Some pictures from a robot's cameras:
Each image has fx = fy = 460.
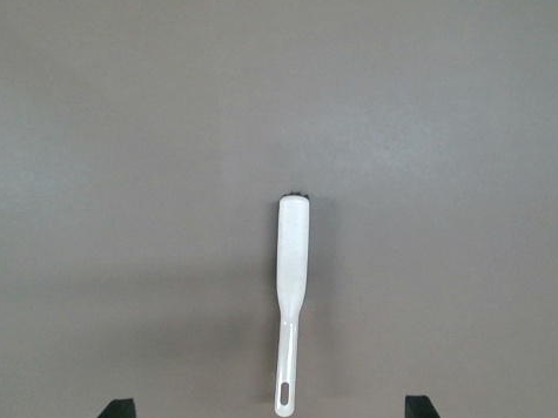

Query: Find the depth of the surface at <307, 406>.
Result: around 0.628 m
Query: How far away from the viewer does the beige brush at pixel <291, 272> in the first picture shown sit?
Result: around 0.578 m
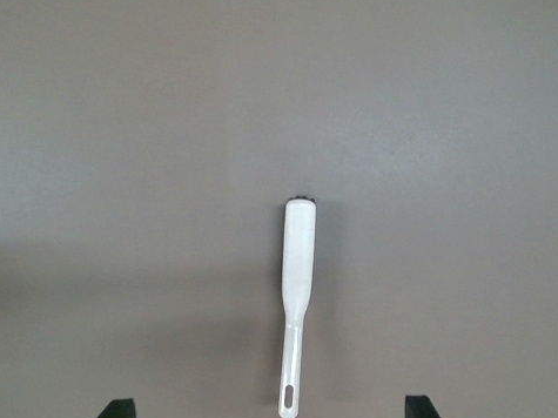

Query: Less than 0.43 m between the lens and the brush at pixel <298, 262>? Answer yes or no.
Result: no
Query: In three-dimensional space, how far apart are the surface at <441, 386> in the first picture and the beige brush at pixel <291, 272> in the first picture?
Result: around 0.273 m
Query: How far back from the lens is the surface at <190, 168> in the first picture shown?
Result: around 0.632 m
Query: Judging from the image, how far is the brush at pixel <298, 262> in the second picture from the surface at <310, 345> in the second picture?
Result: around 0.134 m
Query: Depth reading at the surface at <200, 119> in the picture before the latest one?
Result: around 0.629 m
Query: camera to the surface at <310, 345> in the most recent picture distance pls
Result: around 0.627 m
